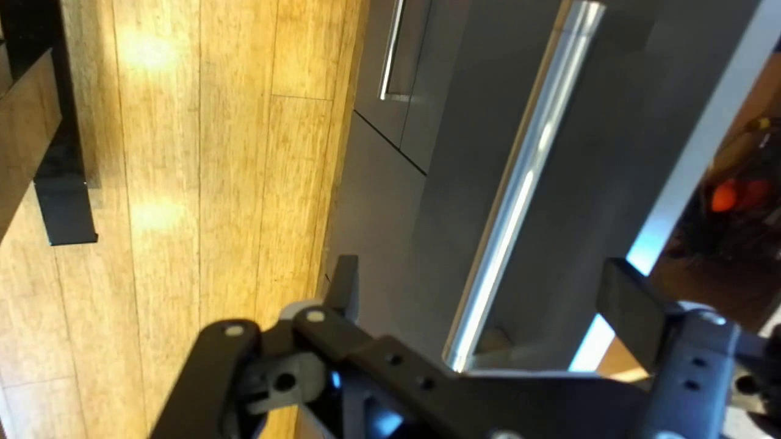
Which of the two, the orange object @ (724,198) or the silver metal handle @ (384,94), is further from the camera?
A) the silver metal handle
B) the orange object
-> A
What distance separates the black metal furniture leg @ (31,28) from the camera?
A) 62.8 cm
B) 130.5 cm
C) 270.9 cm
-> A
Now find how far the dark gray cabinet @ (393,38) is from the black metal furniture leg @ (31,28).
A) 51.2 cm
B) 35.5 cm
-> A
